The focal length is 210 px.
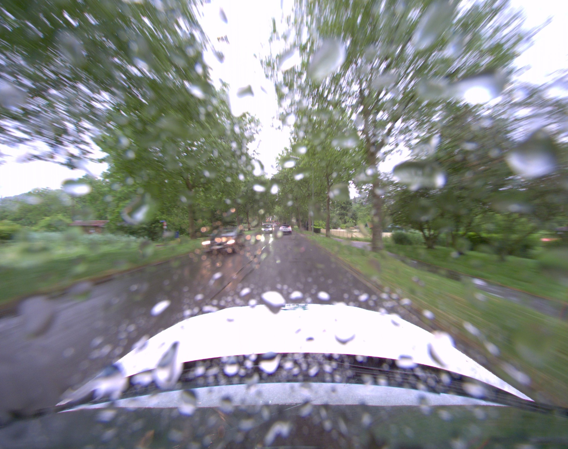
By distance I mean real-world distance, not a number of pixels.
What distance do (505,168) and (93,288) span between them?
13920mm

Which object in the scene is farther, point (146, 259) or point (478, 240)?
point (478, 240)

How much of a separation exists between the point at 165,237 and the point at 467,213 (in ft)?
121

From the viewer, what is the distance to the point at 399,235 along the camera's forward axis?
26997 mm

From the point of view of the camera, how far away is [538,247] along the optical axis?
19.8 m

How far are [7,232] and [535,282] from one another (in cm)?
3838

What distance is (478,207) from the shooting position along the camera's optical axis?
18.6 meters

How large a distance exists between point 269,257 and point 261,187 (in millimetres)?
32073

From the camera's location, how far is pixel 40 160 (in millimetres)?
10516

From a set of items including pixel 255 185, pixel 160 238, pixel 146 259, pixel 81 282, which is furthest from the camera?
pixel 255 185

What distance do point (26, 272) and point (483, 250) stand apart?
3076 cm

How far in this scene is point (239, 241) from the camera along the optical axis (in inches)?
492

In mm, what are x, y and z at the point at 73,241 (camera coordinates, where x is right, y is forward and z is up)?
(-22221, 21996, -1833)

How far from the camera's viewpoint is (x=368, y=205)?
20.6m

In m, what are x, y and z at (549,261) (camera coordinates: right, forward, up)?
(17.76, 14.43, -2.54)

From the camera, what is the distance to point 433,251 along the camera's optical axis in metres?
19.6

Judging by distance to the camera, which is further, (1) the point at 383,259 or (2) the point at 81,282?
(1) the point at 383,259

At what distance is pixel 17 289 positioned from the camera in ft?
15.4

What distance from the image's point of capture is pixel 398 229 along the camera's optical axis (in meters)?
28.9

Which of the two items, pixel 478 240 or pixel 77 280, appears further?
pixel 478 240

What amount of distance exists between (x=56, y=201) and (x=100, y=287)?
71902 mm

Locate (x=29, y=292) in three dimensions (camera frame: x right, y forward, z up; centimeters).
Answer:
(-567, 466, -150)

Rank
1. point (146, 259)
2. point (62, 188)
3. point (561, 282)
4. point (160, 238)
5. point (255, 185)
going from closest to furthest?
point (146, 259)
point (561, 282)
point (160, 238)
point (255, 185)
point (62, 188)
